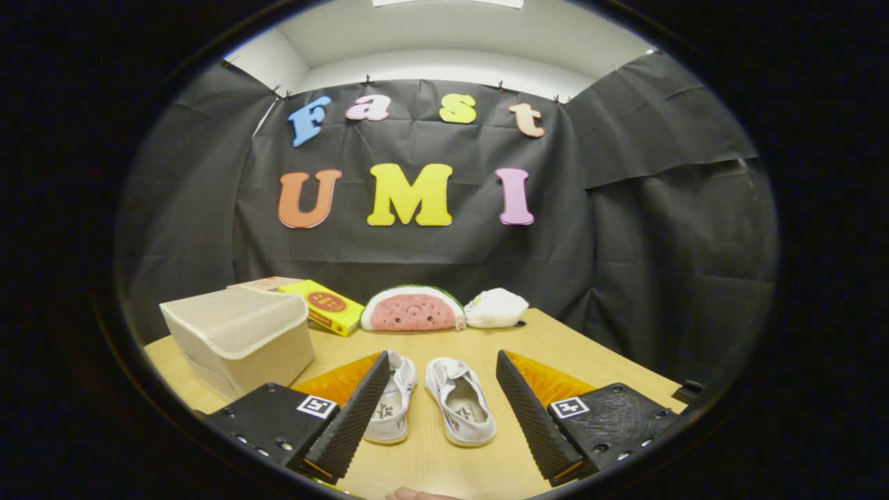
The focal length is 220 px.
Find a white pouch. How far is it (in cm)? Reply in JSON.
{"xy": [496, 308], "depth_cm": 60.9}
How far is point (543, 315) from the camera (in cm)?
74.0
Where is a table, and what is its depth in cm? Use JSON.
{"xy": [596, 360], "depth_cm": 36.5}
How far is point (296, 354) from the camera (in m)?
0.290
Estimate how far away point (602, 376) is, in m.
0.297
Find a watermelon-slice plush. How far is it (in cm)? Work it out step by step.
Position in the image: (412, 310)
Endpoints: (364, 308), (461, 308)
Span in pixels = 461 - 364 = 97 px
Actual span ≈ 27.2 cm
Distance from the camera = focal length * actual span / span in pixels = 220 * 27.2 / 97 = 61.7 cm
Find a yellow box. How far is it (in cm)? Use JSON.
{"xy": [324, 305], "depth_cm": 55.3}
